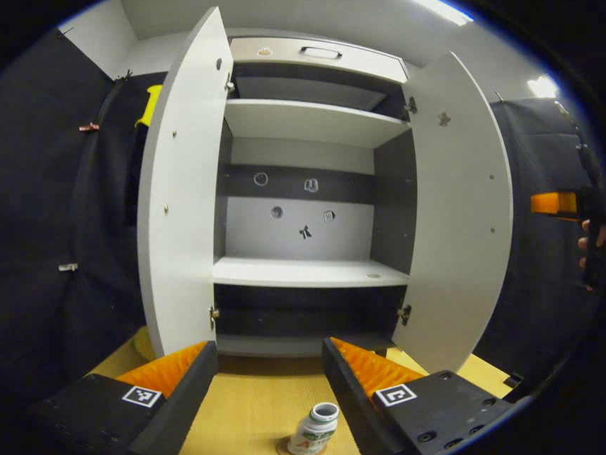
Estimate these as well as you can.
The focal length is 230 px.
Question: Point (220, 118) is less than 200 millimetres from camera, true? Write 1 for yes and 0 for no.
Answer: 0

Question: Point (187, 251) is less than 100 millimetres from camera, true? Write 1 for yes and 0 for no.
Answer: 0

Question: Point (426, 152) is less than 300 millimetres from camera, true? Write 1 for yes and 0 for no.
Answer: 0

